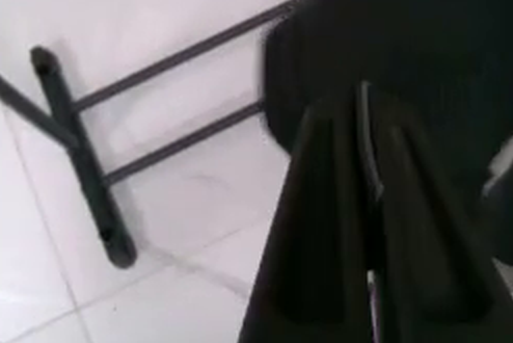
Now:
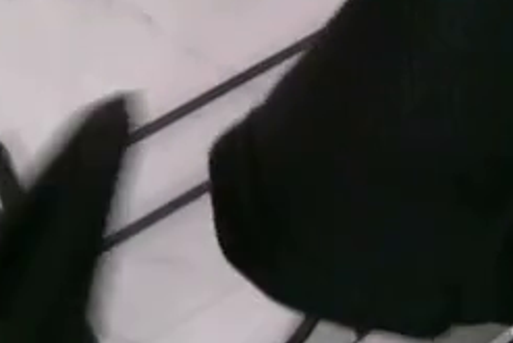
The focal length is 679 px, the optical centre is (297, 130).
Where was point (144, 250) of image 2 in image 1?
[180, 171]
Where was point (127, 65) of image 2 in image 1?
out of view
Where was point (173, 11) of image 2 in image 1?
out of view
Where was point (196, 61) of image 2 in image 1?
out of view
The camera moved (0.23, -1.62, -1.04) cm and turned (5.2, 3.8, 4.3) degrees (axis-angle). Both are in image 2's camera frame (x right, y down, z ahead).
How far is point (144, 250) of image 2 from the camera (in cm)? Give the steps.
Same point in image 1: (180, 171)
Lens distortion: small
With the camera's turn undone = (180, 171) rotated by (-5.2, -3.8, -4.3) degrees = (137, 245)
Parallax in x = 137 - 144 = -7 px, too small to triangulate
Estimated depth ~ 106.0 cm
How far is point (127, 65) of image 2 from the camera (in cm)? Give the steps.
Same point in image 1: out of view, so can't triangulate
Estimated depth ~ 118.8 cm
